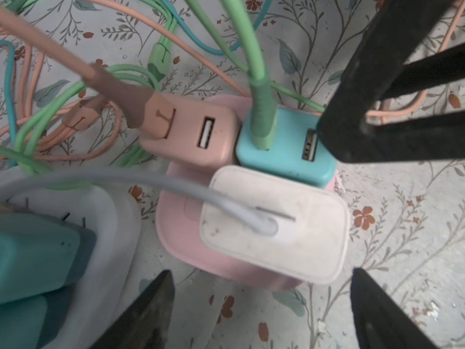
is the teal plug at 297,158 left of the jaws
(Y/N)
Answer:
N.
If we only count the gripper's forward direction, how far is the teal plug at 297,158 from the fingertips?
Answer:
0.019 meters.
